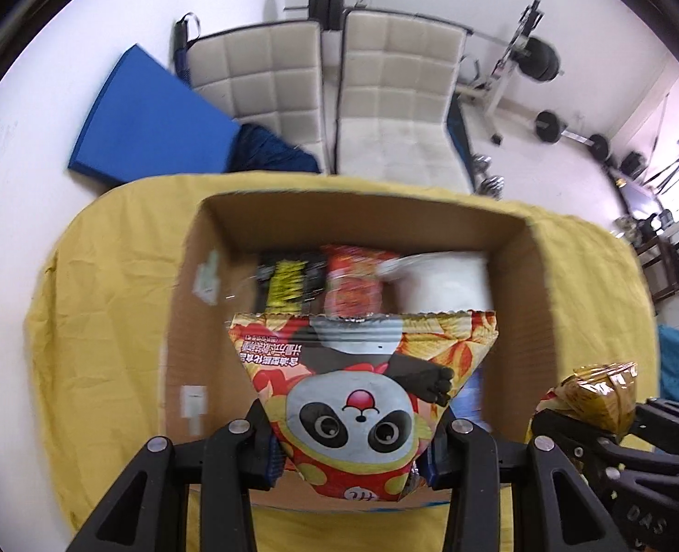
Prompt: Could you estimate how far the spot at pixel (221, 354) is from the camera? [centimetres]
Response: Maybe 28.0 cm.

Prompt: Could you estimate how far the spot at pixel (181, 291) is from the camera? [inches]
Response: Around 8.4 in.

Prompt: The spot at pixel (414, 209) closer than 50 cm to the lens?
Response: yes

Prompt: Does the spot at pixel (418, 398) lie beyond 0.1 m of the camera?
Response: no

